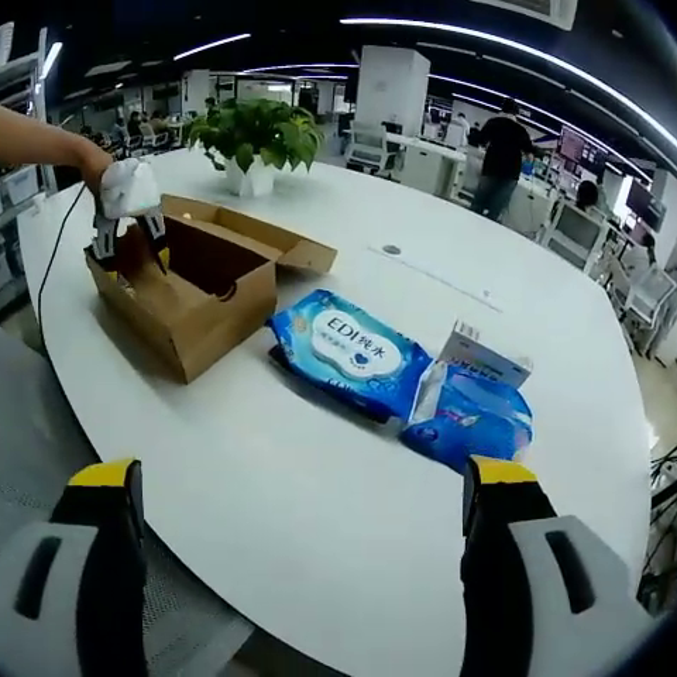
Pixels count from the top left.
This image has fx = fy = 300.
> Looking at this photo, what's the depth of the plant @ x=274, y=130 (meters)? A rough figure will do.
approx. 0.62 meters
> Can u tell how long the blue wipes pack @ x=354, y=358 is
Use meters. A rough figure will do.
approx. 0.17 meters
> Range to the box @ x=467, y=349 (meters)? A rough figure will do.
approx. 0.31 meters
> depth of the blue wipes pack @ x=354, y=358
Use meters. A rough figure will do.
approx. 0.31 meters
